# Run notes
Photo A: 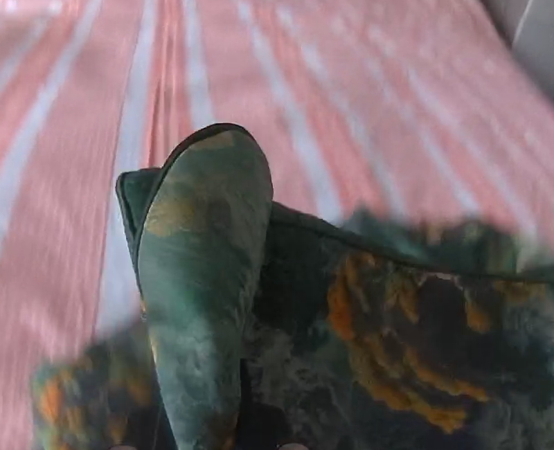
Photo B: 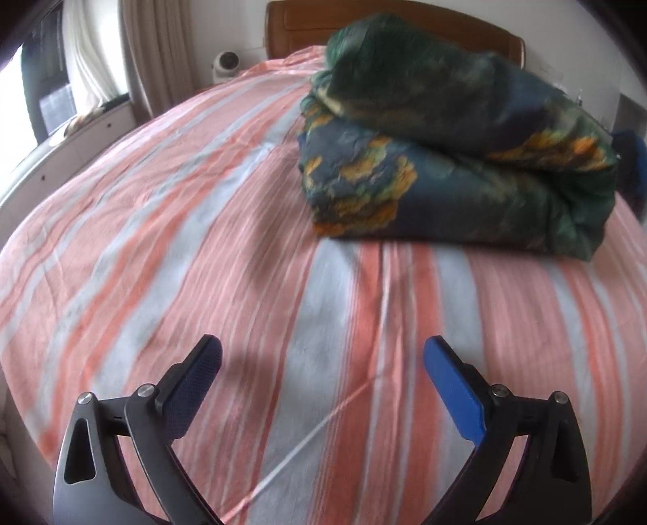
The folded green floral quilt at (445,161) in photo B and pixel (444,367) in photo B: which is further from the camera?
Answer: folded green floral quilt at (445,161) in photo B
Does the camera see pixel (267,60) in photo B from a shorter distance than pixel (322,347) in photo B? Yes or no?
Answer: No
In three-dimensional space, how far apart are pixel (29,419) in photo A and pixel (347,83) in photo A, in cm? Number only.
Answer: 56.2
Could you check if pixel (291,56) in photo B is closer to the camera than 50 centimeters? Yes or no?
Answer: No
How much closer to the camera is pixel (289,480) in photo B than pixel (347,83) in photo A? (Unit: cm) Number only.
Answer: 51.7
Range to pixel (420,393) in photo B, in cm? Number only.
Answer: 10.0
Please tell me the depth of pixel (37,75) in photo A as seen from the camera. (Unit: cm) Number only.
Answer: 47.1
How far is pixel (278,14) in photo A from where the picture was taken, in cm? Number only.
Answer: 77.7
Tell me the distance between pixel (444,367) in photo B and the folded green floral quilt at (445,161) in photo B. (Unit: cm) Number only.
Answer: 11.9
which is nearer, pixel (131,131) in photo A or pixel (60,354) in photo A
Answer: pixel (60,354) in photo A
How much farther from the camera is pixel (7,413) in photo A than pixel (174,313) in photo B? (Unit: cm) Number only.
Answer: 6.8
